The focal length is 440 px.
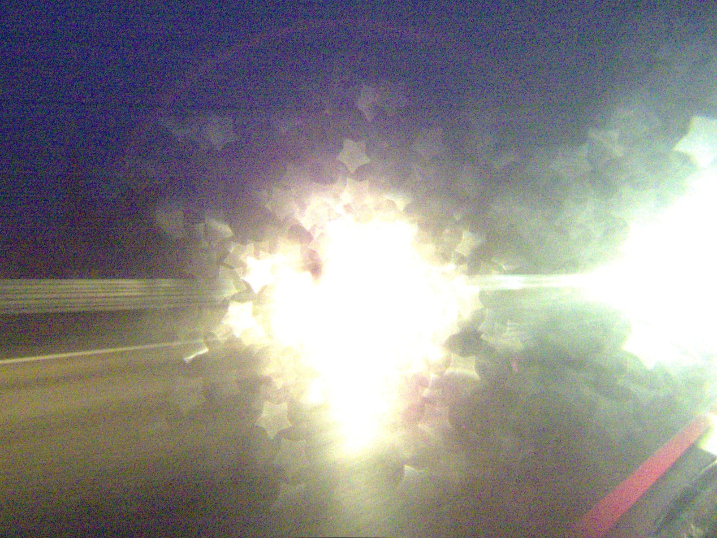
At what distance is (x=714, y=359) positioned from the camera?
24.6 feet

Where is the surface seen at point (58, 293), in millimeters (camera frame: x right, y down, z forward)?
(-6817, 530, 9836)

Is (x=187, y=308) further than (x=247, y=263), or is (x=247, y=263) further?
(x=247, y=263)

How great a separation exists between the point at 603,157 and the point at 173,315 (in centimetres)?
1108

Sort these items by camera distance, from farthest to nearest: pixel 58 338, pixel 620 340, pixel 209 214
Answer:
pixel 209 214
pixel 58 338
pixel 620 340

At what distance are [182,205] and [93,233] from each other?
12.4 ft

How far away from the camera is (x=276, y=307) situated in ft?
46.5

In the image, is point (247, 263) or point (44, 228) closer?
point (44, 228)

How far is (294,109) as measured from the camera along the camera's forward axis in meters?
1.43

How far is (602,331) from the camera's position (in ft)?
35.2

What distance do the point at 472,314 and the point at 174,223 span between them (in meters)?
10.4

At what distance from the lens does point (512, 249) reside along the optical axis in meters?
31.9

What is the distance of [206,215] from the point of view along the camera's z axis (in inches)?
656

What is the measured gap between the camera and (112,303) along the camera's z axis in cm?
1064

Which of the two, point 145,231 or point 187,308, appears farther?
point 145,231

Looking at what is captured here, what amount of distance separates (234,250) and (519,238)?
70.8 ft

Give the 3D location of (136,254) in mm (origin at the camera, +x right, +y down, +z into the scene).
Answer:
(-7517, -477, 14772)

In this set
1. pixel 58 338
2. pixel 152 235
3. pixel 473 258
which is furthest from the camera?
pixel 473 258

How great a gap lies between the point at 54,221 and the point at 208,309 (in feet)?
17.0

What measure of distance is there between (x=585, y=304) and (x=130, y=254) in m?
17.0

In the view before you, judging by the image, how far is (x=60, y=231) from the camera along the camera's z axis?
1294cm

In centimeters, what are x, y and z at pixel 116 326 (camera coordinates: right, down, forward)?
(-584, 133, 1054)

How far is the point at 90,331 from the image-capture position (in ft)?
33.5
